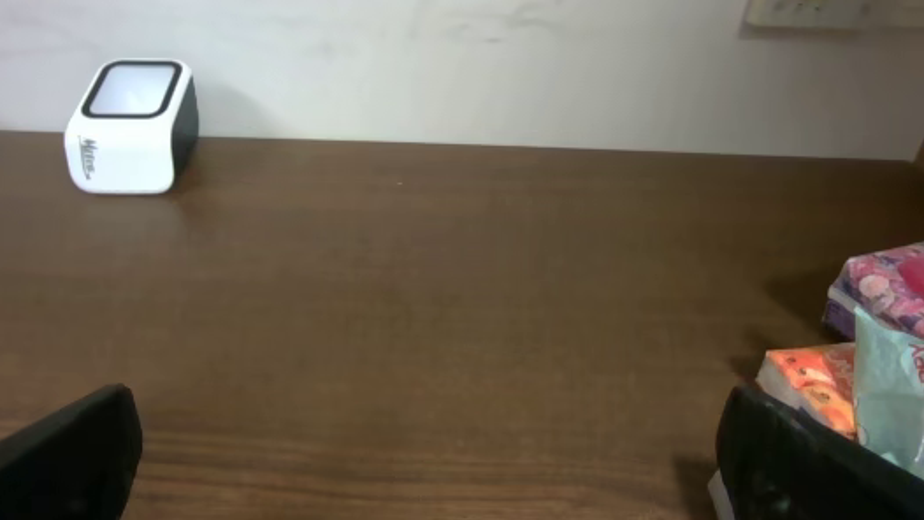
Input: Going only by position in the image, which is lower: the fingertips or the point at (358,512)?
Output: The point at (358,512) is lower in the image.
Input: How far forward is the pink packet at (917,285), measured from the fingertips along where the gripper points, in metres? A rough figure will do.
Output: Still 0.21 metres.
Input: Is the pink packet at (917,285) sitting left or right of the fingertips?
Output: I'm going with right.
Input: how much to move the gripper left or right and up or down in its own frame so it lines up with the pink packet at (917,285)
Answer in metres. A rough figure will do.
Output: You'd move 0.29 metres right and 0.11 metres down.
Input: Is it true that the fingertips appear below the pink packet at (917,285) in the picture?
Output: Yes.
